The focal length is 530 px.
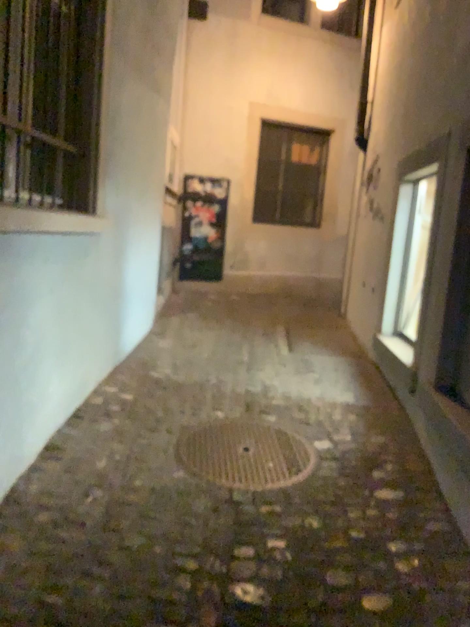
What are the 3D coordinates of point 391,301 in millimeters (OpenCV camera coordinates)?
(1165, -40, 3916)

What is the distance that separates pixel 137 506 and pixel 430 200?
2.21 meters

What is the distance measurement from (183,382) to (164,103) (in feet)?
7.63

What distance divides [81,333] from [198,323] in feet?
6.73

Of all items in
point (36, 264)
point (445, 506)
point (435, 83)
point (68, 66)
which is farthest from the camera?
point (435, 83)

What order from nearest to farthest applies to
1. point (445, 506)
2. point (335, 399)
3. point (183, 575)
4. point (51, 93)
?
point (183, 575) < point (445, 506) < point (51, 93) < point (335, 399)

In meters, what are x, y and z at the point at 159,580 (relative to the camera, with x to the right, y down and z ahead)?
(-0.24, 0.88, 1.70)

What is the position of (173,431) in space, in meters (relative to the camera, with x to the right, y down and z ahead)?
(-0.32, 0.66, 2.80)

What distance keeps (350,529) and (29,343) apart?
1521 millimetres

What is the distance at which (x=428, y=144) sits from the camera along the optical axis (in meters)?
3.09

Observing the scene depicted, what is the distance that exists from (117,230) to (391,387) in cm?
208

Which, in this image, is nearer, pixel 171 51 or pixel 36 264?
pixel 36 264

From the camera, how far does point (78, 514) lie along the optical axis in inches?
78.3

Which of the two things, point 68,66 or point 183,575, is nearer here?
point 183,575

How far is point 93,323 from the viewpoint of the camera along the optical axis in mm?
3137

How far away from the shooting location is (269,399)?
10.9 ft

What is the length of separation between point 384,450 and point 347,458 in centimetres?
21

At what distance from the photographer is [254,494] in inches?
88.4

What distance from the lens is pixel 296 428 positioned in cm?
293

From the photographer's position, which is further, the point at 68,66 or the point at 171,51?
the point at 171,51

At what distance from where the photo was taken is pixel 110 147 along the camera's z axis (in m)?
3.12

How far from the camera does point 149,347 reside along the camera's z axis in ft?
13.4

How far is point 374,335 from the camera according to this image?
4328mm
